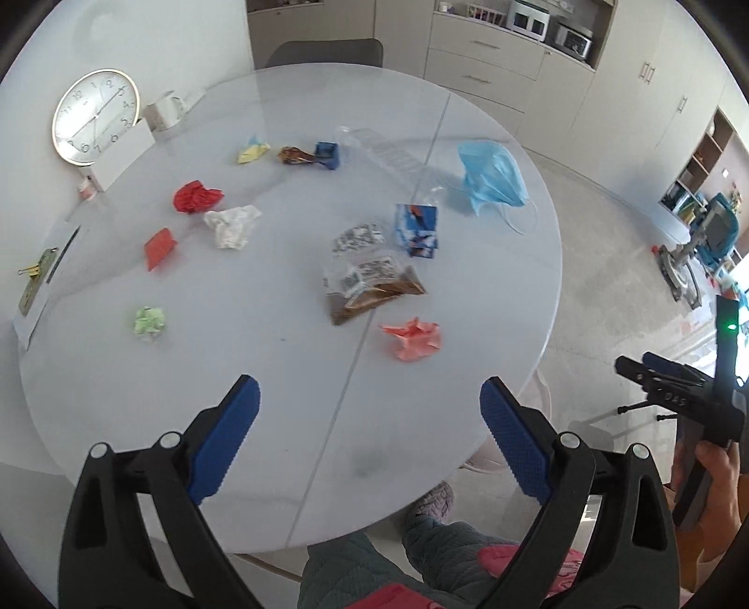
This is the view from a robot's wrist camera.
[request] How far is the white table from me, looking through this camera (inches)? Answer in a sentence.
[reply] In this image, the depth of the white table is roughly 9.6 inches.
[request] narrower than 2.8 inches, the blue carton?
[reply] yes
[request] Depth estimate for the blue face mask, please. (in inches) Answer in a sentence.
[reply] The picture puts the blue face mask at a depth of 13.1 inches.
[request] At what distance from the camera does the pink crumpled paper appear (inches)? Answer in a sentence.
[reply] Measured from the camera, the pink crumpled paper is 10.8 inches away.
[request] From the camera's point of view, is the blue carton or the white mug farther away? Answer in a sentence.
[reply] Comparing the white mug with the blue carton, the object at greater depth is the white mug.
